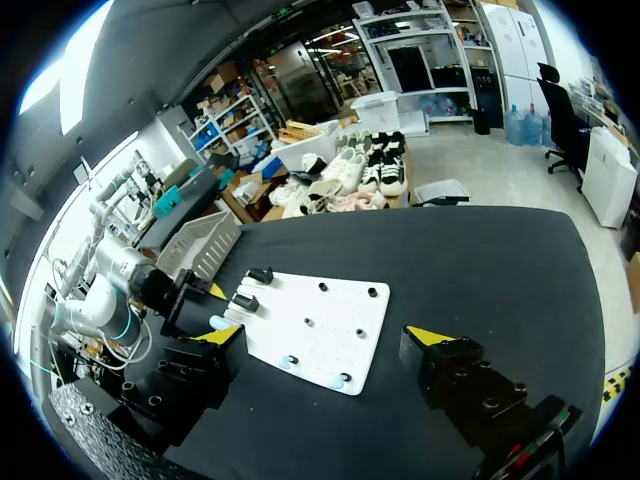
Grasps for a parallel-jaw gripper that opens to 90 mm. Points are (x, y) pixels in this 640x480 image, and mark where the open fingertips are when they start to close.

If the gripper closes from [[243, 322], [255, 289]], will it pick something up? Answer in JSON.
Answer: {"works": true}

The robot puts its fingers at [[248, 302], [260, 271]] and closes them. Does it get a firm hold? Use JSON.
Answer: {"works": false, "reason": "finger_hits_object"}

